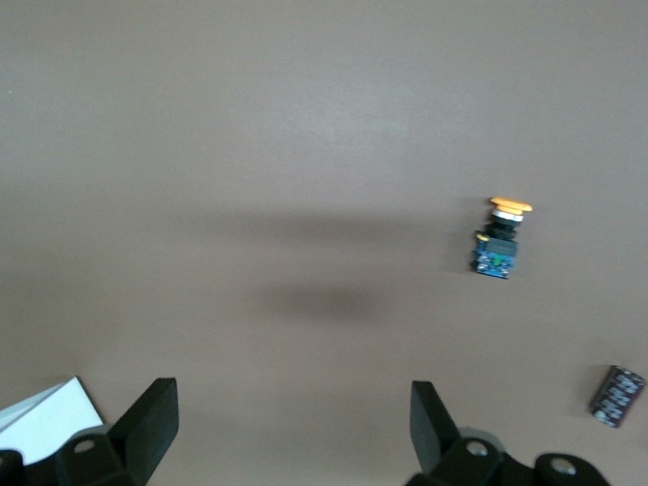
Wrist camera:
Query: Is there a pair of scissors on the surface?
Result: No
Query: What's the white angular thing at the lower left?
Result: Looks like folded paper or card
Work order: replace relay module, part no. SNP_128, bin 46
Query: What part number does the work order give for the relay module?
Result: SNP_128
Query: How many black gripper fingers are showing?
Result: Two
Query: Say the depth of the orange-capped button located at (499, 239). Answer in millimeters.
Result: ~410 millimetres
